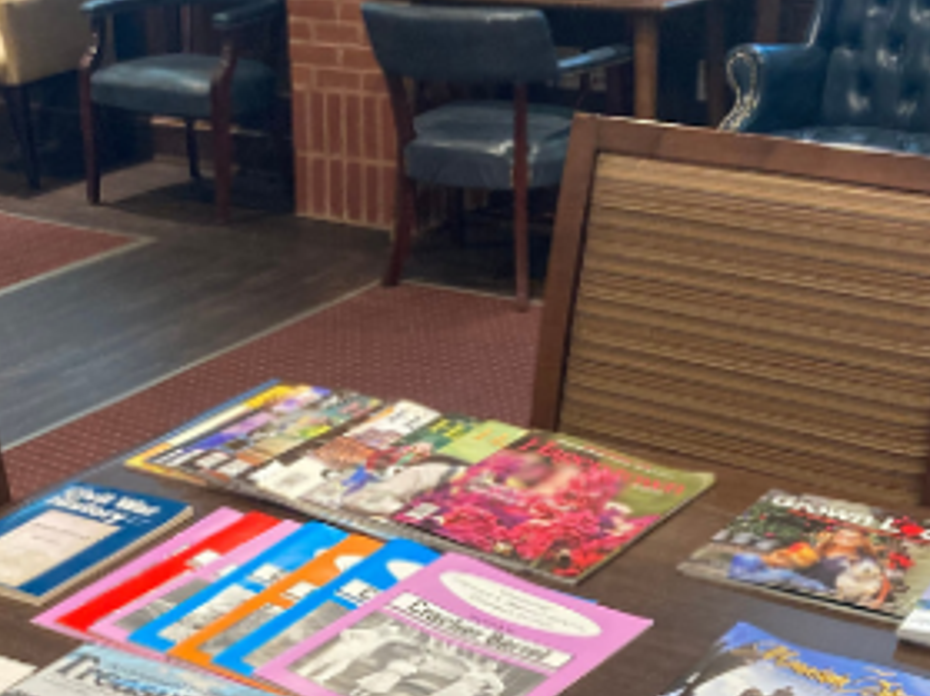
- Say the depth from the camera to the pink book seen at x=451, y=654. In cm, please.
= 199.4
